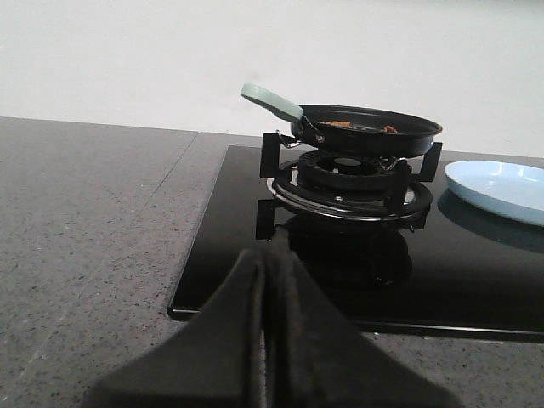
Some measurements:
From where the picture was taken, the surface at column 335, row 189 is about 43 centimeters away.
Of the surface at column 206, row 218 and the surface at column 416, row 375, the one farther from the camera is the surface at column 206, row 218.
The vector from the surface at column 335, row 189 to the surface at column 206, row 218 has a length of 13 centimeters.
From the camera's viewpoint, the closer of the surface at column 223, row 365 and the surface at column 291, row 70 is the surface at column 223, row 365.
